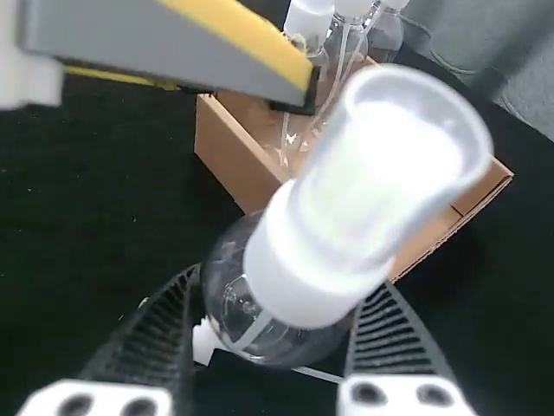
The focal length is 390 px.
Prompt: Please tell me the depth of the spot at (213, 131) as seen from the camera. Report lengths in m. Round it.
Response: 0.23m, roughly.

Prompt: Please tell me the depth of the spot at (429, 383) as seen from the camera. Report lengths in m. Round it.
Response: 0.08m, roughly.

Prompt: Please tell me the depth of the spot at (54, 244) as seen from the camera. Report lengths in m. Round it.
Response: 0.21m, roughly.

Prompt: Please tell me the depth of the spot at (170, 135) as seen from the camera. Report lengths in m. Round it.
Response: 0.27m, roughly.

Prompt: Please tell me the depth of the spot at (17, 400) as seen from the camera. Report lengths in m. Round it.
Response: 0.17m, roughly.

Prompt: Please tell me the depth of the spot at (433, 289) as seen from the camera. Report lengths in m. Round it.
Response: 0.25m, roughly.

